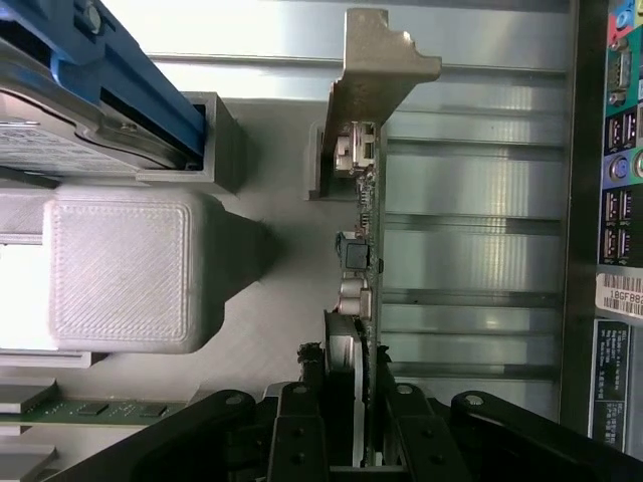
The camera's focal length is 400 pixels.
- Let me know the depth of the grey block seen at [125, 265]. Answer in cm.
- The estimated depth of the grey block seen at [125, 265] from the camera is 6.5 cm.
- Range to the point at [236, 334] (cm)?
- The point at [236, 334] sits 20.7 cm from the camera.
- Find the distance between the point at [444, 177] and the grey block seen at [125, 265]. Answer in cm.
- The 3D distance between the point at [444, 177] and the grey block seen at [125, 265] comes to 18.1 cm.
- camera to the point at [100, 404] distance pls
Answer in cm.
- The range from the camera to the point at [100, 404] is 19.9 cm.
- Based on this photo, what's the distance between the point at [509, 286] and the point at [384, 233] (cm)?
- A straight line from the point at [509, 286] to the point at [384, 233] would be 7.4 cm long.
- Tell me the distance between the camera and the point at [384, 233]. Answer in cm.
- The camera's distance to the point at [384, 233] comes out to 21.2 cm.
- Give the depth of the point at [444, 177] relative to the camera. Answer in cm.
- From the lens, the point at [444, 177] is about 21.1 cm away.
